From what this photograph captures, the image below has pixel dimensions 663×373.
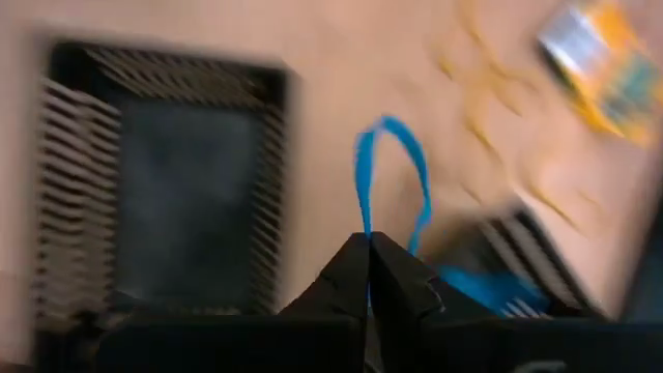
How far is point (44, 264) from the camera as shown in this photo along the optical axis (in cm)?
18.8

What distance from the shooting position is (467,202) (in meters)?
0.255

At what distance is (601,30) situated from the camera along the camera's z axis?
0.263 meters

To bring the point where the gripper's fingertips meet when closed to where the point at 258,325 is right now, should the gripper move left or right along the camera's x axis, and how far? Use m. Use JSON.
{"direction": "left", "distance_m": 0.018}

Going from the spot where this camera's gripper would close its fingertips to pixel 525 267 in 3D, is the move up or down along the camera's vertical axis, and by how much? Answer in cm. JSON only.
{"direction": "down", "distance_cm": 3.6}

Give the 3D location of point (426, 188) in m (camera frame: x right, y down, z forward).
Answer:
(0.067, -0.001, 0.246)

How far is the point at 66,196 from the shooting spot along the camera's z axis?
19.0cm

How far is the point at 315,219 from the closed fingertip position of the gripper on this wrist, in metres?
0.121

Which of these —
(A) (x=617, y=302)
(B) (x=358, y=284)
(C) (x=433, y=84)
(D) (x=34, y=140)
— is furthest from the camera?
(A) (x=617, y=302)

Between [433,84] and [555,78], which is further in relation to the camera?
[555,78]

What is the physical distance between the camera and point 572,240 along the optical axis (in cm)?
28.2

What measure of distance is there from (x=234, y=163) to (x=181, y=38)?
3.19 inches

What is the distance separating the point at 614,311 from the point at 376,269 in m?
0.333

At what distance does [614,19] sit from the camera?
0.266m

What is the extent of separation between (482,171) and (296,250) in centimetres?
15.2

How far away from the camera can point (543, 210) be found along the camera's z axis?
0.273 m

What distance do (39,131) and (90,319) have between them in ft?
0.367

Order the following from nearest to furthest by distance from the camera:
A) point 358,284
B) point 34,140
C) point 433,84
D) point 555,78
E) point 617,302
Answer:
1. point 358,284
2. point 34,140
3. point 433,84
4. point 555,78
5. point 617,302

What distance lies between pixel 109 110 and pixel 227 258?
11.2 centimetres

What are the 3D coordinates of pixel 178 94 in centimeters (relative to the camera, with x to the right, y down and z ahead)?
(-9.5, -5.8, 20.3)

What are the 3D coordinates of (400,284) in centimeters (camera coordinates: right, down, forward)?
(1.4, 2.0, 7.1)

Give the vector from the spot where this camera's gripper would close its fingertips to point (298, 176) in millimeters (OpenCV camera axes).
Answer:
(-34, -28, 114)

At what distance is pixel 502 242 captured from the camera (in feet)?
0.774

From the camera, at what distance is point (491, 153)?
25.8 cm

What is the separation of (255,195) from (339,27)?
0.125 meters

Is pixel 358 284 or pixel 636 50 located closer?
pixel 358 284
